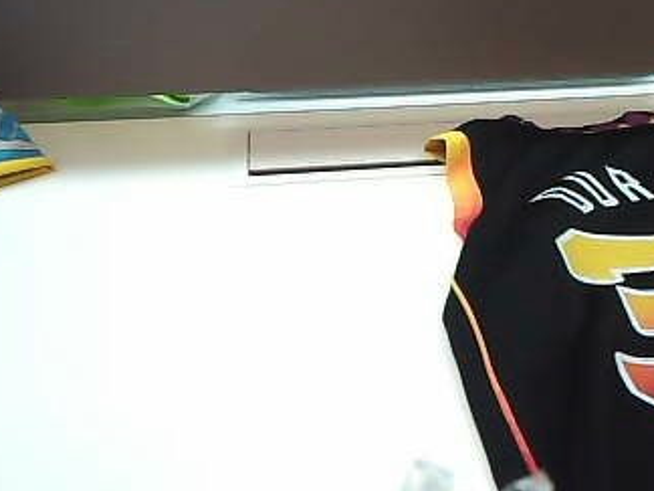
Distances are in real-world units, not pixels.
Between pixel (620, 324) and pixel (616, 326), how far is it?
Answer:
0.4 cm
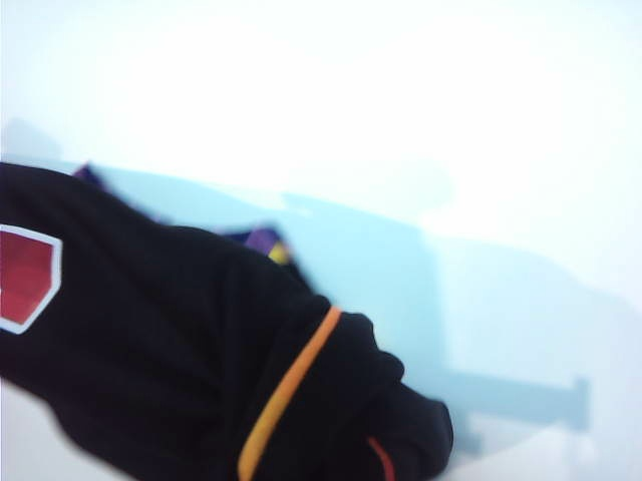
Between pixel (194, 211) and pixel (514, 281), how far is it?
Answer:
18.7 cm
